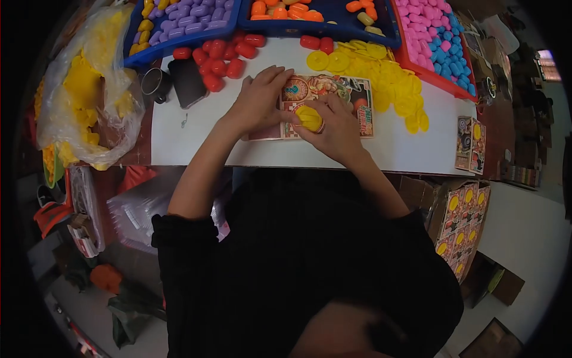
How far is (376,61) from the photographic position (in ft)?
1.136

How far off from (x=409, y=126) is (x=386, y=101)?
0.304 ft

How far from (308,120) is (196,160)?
0.198 meters

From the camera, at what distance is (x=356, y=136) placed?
0.933ft

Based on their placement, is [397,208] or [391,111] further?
[391,111]

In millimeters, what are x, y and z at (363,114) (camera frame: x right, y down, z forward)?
(125, -123, 325)

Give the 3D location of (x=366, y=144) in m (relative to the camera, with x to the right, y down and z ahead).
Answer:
(0.162, -0.079, 0.408)

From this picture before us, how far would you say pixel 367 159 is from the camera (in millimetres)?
294

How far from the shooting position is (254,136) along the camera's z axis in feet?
1.060

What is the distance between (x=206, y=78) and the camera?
0.313 meters

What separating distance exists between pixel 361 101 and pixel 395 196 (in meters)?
0.198

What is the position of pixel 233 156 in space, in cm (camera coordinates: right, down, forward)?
(-14.0, -4.6, 37.6)

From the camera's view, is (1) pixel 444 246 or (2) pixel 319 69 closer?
(2) pixel 319 69

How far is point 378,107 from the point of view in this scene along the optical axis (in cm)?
39.0

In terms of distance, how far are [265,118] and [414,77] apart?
40.1cm

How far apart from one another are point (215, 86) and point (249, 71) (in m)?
0.082

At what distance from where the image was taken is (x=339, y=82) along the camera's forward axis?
1.019 feet

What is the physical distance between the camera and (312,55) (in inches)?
13.62

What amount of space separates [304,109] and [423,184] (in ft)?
1.655

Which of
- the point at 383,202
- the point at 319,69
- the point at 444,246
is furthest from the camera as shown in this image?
the point at 444,246

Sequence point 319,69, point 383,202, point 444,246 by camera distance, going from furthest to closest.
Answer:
point 444,246 → point 319,69 → point 383,202

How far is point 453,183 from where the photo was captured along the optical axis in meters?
0.460
